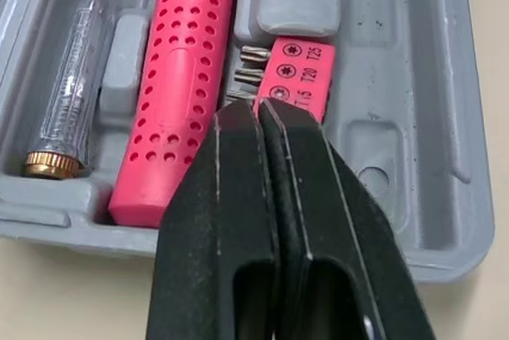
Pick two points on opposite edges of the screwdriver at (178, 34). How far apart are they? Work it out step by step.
Actual span ≈ 2.1 cm
Edge pixels: (150, 28), (225, 45)
Apparent span = √((225 - 150)² + (45 - 28)²) = 77 px
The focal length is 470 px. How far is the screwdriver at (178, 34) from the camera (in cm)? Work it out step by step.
Distance = focal length × actual span / apparent span = 470 × 2.1 / 77 = 12.8 cm
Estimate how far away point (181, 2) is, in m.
0.126
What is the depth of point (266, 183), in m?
0.066
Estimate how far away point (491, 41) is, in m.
0.131
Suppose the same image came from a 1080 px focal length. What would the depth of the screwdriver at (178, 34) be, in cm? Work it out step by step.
Distance = focal length × actual span / apparent span = 1080 × 2.1 / 77 = 29.5 cm
